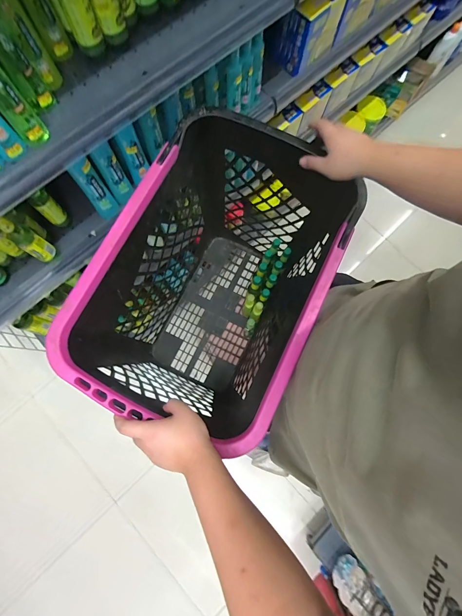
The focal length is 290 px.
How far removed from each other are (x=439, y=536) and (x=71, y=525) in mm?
1902

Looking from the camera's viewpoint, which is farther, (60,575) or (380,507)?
(60,575)

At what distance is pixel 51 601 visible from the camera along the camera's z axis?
4.445 feet

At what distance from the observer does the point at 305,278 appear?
0.82 m

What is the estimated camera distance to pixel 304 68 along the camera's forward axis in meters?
0.73

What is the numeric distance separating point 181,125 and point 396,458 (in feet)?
1.94

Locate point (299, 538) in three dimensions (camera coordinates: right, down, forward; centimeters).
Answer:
(28.7, 96.0, 121.7)

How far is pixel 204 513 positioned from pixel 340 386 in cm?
21.3

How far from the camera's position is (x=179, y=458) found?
0.39 m

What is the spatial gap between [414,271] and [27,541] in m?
2.31

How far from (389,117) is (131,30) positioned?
4.946 ft

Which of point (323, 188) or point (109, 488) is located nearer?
point (323, 188)

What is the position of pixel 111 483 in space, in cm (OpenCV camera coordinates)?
(-53.6, 78.7, 131.1)

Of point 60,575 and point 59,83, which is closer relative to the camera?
point 59,83

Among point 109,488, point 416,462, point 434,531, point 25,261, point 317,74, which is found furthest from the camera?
point 109,488

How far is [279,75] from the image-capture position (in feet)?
2.45

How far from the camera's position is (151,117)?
21.94 inches

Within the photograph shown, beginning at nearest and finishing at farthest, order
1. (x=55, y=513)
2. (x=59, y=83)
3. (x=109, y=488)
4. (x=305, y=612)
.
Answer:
(x=305, y=612)
(x=59, y=83)
(x=109, y=488)
(x=55, y=513)

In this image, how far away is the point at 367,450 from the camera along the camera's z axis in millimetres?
231

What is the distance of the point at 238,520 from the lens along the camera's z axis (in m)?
0.33

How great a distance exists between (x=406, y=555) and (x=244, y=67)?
2.544 ft

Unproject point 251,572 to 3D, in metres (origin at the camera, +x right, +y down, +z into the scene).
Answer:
(0.020, 0.260, 0.288)

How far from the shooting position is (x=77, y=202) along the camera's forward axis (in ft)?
2.10
